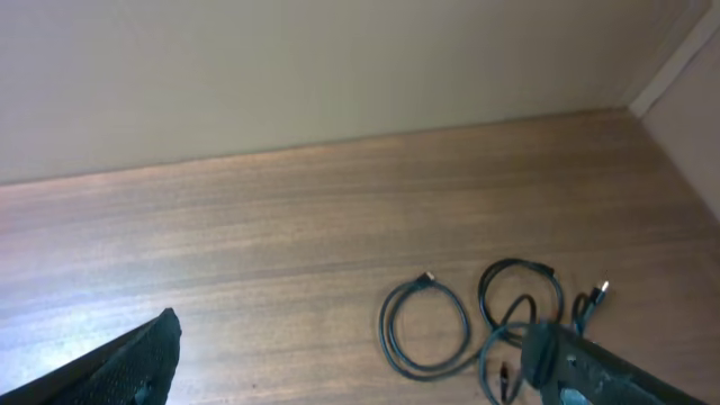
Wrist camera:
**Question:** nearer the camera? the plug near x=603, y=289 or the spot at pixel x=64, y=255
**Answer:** The plug near x=603, y=289

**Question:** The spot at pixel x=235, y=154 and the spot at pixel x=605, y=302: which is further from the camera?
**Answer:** The spot at pixel x=235, y=154

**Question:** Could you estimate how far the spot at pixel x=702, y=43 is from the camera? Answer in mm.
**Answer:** 535 millimetres

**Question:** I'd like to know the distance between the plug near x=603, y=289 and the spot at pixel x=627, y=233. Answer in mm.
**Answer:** 131 millimetres

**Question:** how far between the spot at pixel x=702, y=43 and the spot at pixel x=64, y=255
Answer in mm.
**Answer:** 991 millimetres

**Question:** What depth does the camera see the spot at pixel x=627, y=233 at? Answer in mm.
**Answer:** 527 millimetres

